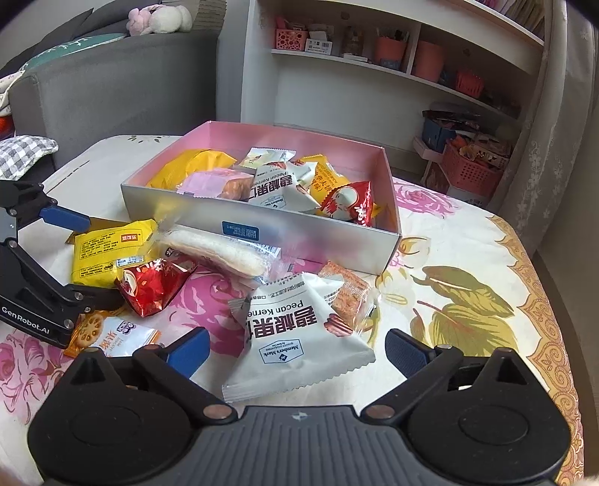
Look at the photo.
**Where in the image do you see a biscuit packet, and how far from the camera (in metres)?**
(112,332), 0.152 metres

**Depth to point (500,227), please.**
Approx. 0.343 metres

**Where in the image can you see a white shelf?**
(374,67)

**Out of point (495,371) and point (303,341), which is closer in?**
Point (495,371)

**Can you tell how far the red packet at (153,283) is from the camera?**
Approx. 0.172 metres

